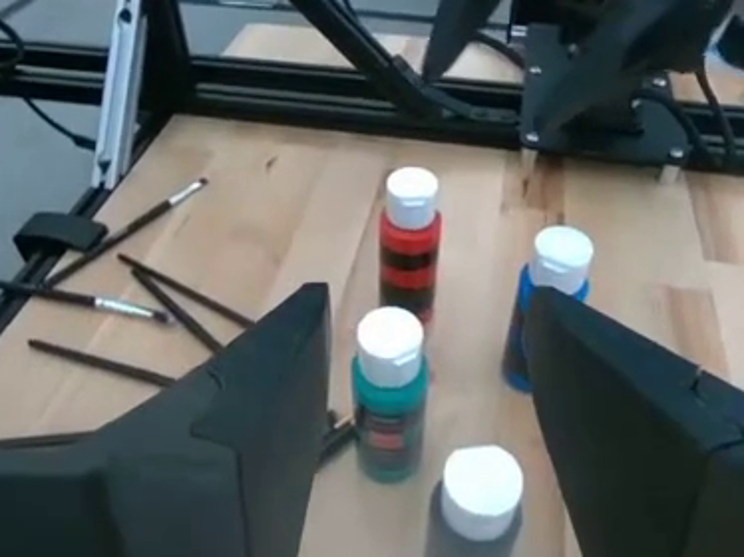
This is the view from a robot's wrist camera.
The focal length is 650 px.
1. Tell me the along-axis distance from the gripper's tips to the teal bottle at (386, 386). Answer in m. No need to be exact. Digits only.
0.14
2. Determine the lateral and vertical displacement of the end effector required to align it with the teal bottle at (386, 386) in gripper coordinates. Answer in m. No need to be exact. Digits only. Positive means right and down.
(-0.01, 0.10)
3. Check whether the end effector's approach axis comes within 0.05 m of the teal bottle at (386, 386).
No.
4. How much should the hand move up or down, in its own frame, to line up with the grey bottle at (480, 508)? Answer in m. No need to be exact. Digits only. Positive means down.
0.10
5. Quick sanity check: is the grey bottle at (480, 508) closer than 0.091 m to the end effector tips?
No.
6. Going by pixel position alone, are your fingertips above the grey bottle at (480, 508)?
Yes.
